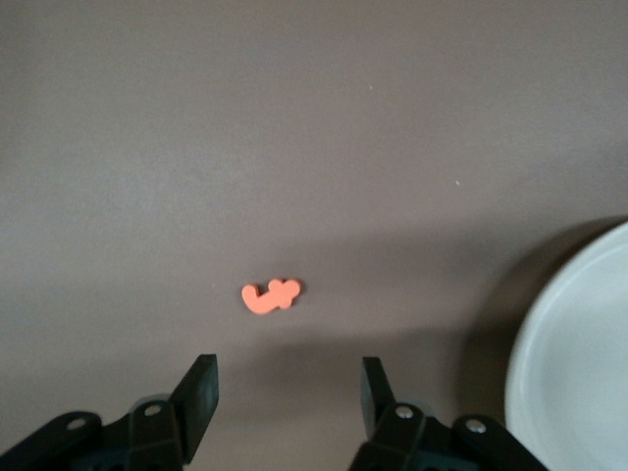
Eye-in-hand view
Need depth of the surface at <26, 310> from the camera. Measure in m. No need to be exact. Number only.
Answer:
0.22
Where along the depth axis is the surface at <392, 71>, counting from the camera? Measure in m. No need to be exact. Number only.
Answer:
0.20
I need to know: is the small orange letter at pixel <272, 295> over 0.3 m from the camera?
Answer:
No.
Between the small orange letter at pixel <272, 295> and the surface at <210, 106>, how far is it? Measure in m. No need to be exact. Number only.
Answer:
0.11
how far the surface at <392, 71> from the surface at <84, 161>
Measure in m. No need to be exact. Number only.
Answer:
0.18
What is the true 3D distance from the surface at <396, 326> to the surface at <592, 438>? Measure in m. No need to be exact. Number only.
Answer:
0.12
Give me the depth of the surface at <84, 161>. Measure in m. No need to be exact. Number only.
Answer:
0.21
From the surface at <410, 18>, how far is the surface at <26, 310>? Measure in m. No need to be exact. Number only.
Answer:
0.27
